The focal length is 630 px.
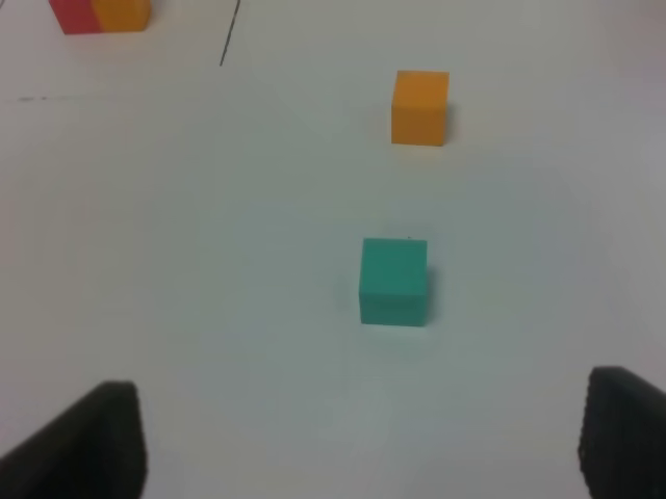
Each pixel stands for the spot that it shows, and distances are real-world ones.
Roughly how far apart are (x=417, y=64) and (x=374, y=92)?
53mm

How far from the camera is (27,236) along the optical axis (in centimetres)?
47.5

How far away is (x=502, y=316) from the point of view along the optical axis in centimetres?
41.2

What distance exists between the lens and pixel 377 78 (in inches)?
22.10

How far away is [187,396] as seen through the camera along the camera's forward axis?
39.1 cm

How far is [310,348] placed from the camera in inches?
15.98

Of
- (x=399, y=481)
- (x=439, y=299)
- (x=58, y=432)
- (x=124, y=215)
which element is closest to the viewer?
(x=58, y=432)

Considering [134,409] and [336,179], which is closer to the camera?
[134,409]

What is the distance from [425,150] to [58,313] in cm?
29.5

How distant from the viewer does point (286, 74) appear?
0.572m

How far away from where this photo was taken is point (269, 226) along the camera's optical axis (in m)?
0.468

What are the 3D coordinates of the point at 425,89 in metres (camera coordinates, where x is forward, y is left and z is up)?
(0.485, -0.068, 0.122)

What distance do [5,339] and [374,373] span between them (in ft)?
0.800

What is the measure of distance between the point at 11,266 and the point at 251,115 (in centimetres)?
22.0

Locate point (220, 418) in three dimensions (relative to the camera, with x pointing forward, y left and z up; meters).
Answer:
(0.382, 0.069, -0.101)

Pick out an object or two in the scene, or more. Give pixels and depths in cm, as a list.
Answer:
- orange cube [421,107]: 47.5 cm
- teal cube [394,282]: 38.7 cm

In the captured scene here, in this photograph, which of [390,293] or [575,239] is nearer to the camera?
[390,293]

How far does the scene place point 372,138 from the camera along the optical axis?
0.516 metres
